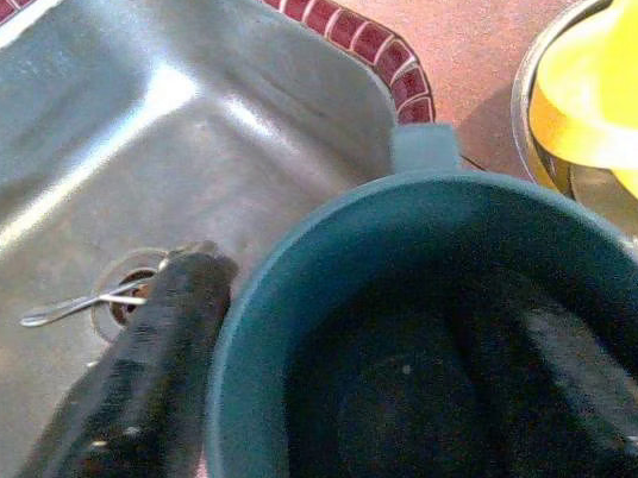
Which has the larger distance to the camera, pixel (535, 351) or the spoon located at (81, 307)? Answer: The spoon located at (81, 307).
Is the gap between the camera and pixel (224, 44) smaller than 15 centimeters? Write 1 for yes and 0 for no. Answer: 0
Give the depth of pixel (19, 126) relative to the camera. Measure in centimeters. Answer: About 38.3 centimeters.
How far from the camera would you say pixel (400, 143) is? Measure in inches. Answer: About 4.2 inches.
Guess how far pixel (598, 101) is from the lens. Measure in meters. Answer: About 0.127 meters.
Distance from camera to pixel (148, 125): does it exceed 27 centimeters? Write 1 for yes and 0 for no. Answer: 1
